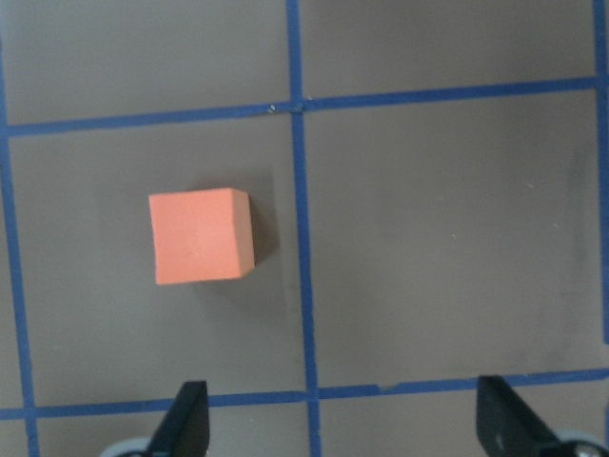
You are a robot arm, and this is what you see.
To touch the orange block seen at <202, 228>, the robot must shift its gripper 84mm to the left, 44mm up and 146mm forward.
